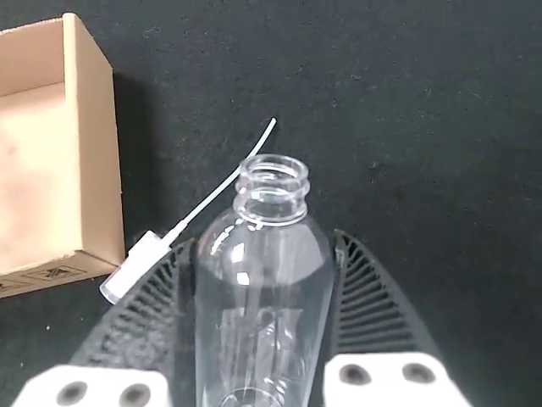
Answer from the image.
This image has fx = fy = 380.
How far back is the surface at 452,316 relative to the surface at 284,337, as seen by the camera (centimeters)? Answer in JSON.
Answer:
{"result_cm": 9}
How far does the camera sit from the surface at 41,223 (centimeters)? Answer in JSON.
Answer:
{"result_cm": 25}
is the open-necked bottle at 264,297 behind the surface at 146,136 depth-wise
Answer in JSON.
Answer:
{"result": false}
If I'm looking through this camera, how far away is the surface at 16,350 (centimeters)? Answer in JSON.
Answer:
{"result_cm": 22}
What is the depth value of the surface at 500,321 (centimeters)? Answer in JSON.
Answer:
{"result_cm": 20}
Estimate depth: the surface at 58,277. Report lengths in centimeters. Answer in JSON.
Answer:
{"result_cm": 21}
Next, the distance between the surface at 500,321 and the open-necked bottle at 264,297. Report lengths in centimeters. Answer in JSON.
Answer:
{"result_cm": 16}
